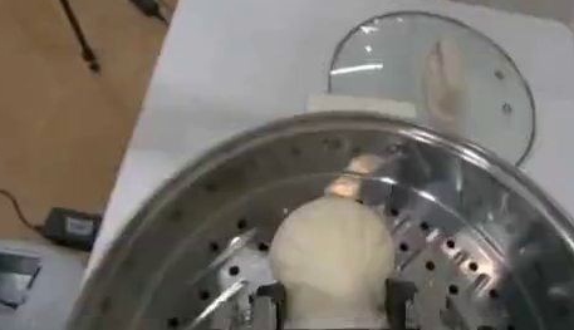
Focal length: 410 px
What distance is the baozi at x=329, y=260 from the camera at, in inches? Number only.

7.0

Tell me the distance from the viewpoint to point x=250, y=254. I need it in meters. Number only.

0.280

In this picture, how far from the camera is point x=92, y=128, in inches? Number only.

51.9

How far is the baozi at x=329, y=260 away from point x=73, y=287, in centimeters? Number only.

86.2

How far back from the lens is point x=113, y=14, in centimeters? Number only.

157.0

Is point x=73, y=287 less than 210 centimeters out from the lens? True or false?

True.

